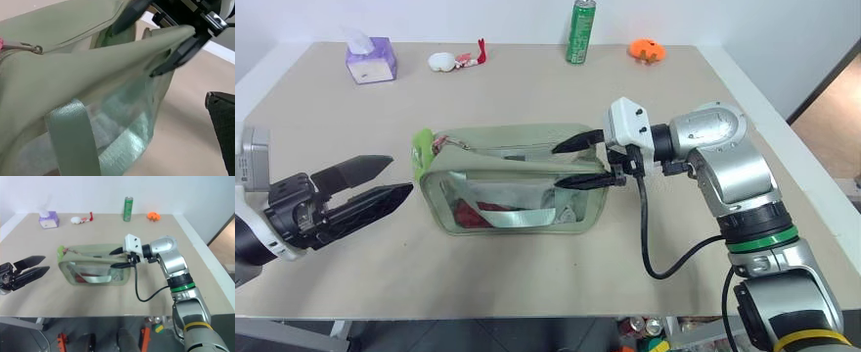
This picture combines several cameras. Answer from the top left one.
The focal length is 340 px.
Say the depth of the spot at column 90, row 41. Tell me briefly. Roughly 276 mm from the viewpoint.
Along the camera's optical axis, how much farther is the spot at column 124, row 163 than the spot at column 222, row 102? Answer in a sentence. It's 154 mm deeper.
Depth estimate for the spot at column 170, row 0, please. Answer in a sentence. The depth is 324 mm.
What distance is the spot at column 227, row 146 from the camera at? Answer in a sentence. I'd estimate 96 mm.
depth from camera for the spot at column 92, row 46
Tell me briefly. About 279 mm from the camera.
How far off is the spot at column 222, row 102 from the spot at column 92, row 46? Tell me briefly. Looks like 191 mm.
